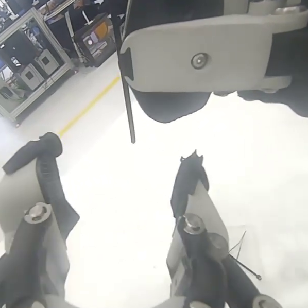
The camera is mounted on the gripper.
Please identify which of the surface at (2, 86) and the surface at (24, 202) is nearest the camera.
the surface at (24, 202)
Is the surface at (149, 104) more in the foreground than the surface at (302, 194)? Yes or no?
yes
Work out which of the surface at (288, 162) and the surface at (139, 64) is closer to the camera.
the surface at (139, 64)
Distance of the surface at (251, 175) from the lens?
approx. 378 mm
